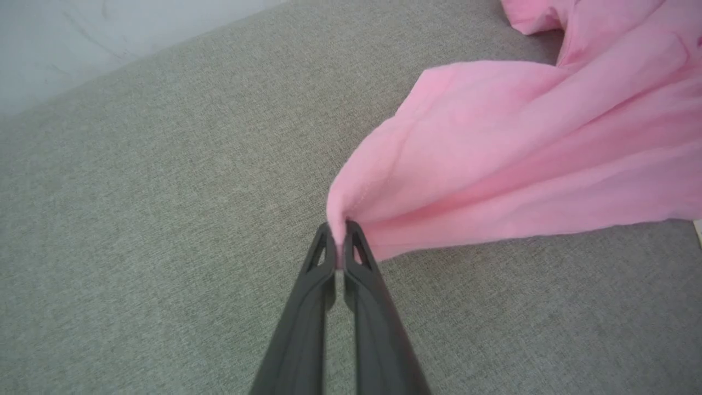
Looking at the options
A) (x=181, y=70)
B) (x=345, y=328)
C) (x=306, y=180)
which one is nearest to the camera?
(x=345, y=328)

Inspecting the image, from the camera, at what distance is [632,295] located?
14.2cm

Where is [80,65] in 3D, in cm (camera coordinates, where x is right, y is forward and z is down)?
(-32.5, 30.9, -15.1)

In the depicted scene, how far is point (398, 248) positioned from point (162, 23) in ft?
1.270

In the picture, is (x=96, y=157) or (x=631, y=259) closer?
(x=631, y=259)

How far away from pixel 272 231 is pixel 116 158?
0.439ft

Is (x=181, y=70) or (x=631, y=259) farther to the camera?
(x=181, y=70)

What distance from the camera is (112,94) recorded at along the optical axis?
0.219 metres

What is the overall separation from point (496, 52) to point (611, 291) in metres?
0.185

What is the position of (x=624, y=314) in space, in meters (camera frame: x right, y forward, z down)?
(0.152, 0.139, 0.068)

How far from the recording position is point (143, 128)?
0.653ft

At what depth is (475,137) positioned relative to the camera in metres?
0.152

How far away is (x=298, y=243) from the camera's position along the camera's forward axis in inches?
6.15

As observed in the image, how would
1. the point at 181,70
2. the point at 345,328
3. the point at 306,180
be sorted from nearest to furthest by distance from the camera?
the point at 345,328
the point at 306,180
the point at 181,70

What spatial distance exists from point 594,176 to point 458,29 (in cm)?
16.0

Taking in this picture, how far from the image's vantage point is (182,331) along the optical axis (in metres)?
0.140

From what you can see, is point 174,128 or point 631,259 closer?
point 631,259

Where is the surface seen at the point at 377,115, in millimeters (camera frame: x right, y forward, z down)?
(20, 192, -53)

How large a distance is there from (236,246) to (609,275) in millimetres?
214

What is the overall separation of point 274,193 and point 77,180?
5.82 inches

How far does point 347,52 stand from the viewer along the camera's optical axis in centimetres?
22.3

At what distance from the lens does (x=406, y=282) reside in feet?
0.480

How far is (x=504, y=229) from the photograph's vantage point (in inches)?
5.85
